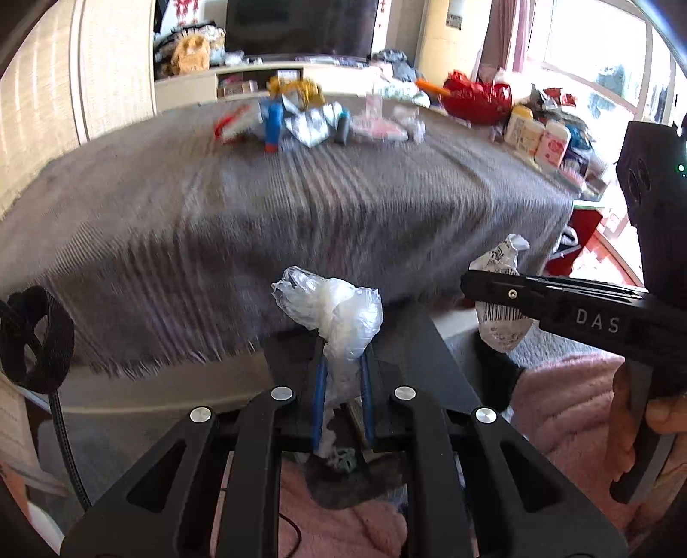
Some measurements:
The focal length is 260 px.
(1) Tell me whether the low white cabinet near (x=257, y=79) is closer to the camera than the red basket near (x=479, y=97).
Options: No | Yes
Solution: No
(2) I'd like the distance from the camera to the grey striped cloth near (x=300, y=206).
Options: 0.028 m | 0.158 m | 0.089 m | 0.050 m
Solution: 0.158 m
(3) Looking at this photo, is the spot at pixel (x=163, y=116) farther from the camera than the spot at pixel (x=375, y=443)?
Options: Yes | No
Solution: Yes
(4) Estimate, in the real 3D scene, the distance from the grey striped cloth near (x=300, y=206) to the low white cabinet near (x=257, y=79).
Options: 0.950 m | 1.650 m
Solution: 1.650 m
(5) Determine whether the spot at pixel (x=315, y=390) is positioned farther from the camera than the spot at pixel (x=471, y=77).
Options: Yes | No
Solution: No
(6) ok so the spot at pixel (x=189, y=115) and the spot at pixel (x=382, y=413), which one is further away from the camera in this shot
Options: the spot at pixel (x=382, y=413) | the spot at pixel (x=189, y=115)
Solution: the spot at pixel (x=189, y=115)
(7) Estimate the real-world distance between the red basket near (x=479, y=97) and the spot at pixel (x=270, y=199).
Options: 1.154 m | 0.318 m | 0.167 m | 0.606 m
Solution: 0.606 m
